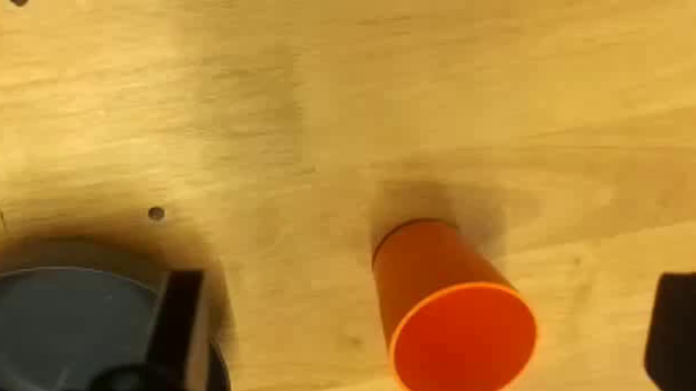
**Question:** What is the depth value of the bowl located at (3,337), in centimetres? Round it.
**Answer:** 46 cm

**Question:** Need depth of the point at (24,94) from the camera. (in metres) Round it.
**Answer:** 0.40 m

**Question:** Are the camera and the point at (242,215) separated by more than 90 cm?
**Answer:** no

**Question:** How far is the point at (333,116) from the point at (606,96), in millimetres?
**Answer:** 150 mm

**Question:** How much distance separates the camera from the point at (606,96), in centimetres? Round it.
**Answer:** 46 cm

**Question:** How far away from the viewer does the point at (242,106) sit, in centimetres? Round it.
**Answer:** 43 cm

